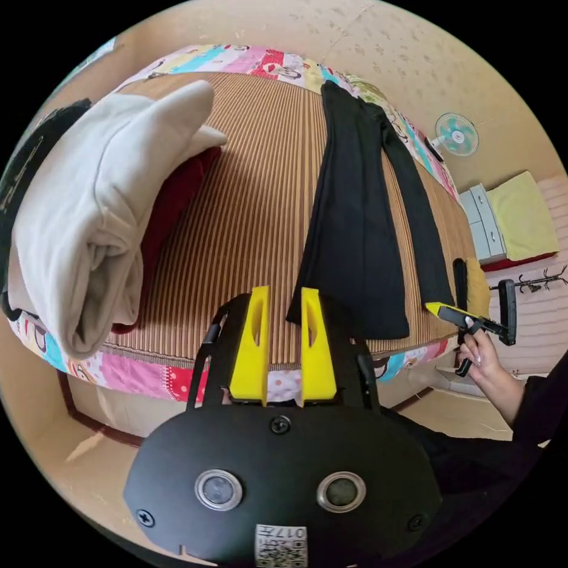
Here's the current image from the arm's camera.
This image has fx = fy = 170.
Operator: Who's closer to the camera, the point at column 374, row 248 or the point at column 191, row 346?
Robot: The point at column 191, row 346.
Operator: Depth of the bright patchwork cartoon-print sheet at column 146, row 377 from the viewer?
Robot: 210 mm.
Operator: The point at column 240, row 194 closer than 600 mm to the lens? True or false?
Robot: True.
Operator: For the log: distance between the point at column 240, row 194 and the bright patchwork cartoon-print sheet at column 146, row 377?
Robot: 379 mm.
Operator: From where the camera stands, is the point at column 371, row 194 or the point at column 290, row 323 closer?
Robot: The point at column 290, row 323.
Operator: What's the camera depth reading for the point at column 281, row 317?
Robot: 293 mm.
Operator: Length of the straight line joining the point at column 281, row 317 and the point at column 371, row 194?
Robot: 398 mm.
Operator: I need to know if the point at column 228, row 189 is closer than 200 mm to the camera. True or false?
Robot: False.
